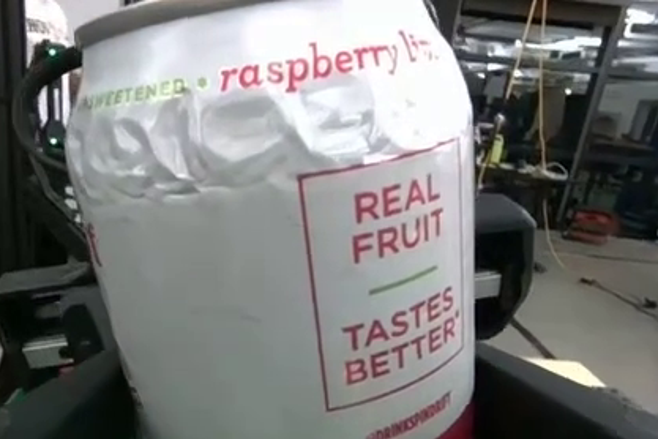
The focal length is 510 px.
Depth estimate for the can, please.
0.070 m
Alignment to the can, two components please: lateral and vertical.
Left by 0.006 m, then up by 0.031 m
